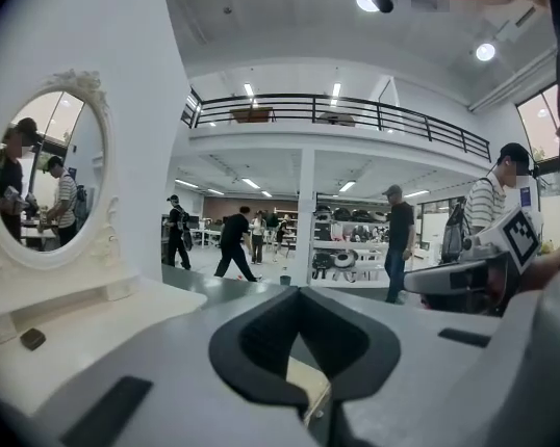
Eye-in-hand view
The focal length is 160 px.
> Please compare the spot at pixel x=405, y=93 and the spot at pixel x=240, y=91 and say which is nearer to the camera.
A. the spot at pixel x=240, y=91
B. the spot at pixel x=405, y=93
B
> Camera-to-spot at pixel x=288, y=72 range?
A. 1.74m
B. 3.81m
B
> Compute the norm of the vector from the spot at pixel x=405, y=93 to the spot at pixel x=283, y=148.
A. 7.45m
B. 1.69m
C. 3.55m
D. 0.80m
C
